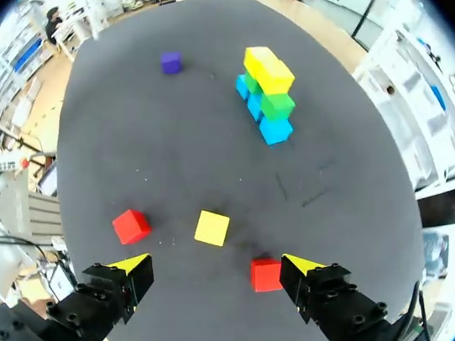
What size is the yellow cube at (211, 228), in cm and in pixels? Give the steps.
Real size: about 3.1 cm
Endpoints: (208, 243), (216, 214)
Size in pixels = sqrt((216 - 208)^2 + (243 - 214)^2) = 30 px
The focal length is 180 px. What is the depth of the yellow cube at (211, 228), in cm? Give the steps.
Distance from the camera = focal length * real size / size in pixels = 180 * 3.1 / 30 = 18.6 cm
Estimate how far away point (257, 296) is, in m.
0.191
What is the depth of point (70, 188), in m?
0.214
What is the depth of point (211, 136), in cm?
22.9
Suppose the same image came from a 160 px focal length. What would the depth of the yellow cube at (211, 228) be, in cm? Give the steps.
Distance from the camera = focal length * real size / size in pixels = 160 * 3.1 / 30 = 16.5 cm
